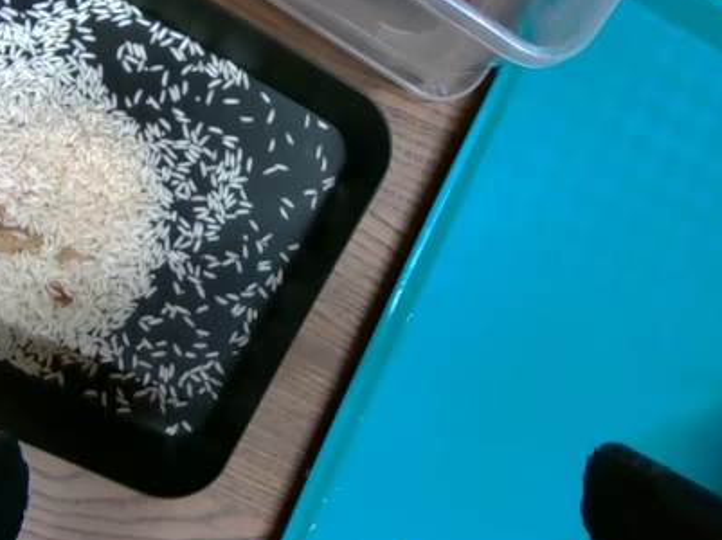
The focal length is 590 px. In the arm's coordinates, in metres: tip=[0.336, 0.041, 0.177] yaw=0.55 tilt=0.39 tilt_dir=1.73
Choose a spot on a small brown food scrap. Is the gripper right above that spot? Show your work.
Small brown food scrap: at (4, 238)
Spot straight below the gripper: (247, 293)
Error right in the image ≈ -0.105 m
Error up in the image ≈ 0.027 m
Image right, in the arm's axes = (cos(yaw), sin(yaw)) = (cos(0.55), sin(0.55)) = (0.853, 0.523)
Image up, in the arm's axes = (-sin(yaw), cos(yaw)) = (-0.523, 0.853)
Move = error right × image right + error up × image up = -0.105 × (0.853, 0.523) + 0.027 × (-0.523, 0.853) = (-0.104, -0.032) m
New position = tip + move = (0.336, 0.041) + (-0.104, -0.032) = (0.232, 0.009) m
Length of the move = √((-0.104)² + (-0.032)²) = 0.109 m
Lined up (within 0.02 m)? 0.109 ≥ 0.02, so no
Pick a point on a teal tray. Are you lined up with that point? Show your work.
Teal tray: at (636, 305)
Spot straight below the gripper: (247, 293)
Error right in the image ≈ 0.200 m
Error up in the image ≈ -0.009 m
Image right, in the arm's axes = (cos(yaw), sin(yaw)) = (cos(0.55), sin(0.55)) = (0.853, 0.523)
Image up, in the arm's axes = (-sin(yaw), cos(yaw)) = (-0.523, 0.853)
Move = error right × image right + error up × image up = 0.200 × (0.853, 0.523) + (-0.009) × (-0.523, 0.853) = (0.175, 0.097) m
New position = tip + move = (0.336, 0.041) + (0.175, 0.097) = (0.511, 0.138) m
Length of the move = √(0.175² + 0.097²) = 0.200 m
Lined up (within 0.02 m)? 0.200 ≥ 0.02, so no
